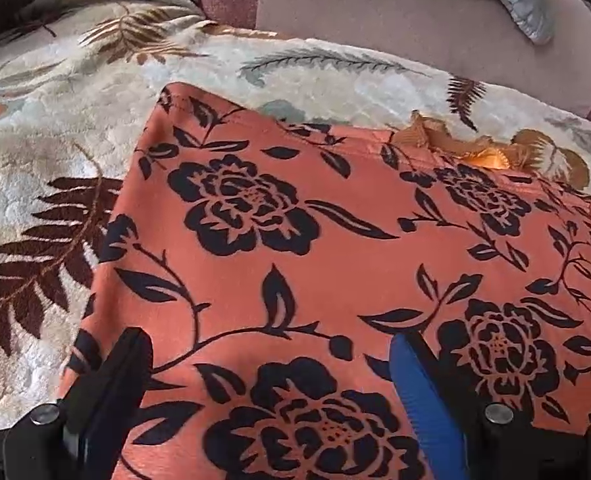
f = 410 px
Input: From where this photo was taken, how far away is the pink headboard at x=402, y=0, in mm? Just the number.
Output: 484
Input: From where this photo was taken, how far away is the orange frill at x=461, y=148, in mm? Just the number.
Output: 329
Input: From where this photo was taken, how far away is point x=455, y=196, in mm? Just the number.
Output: 256
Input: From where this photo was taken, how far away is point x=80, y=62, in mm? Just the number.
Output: 307
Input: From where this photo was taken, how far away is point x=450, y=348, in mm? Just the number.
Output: 172
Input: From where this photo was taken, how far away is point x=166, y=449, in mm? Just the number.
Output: 117
